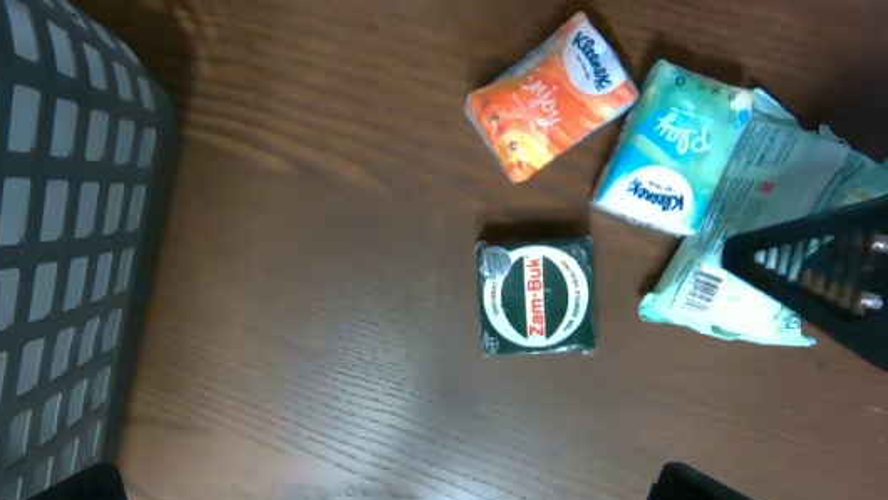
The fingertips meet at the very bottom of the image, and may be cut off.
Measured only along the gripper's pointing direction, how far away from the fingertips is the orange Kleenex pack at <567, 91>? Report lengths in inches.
The along-axis distance from the fingertips to the orange Kleenex pack at <567, 91> works out to 8.5 inches.
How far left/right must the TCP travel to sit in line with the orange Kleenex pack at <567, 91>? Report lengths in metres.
For the fingers to line up with the orange Kleenex pack at <567, 91>, the hand should shift 0.091 metres right.
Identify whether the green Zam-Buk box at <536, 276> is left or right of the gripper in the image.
The side of the gripper that the green Zam-Buk box at <536, 276> is on is the right.
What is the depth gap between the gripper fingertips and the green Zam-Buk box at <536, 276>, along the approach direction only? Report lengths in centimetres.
In the pointing direction, the distance still to close between the jaws and the green Zam-Buk box at <536, 276> is 19.9 centimetres.
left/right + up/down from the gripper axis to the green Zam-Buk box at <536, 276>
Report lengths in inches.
To line the gripper up with the green Zam-Buk box at <536, 276> in its own frame, it should move 3.2 inches right and 1.7 inches down.
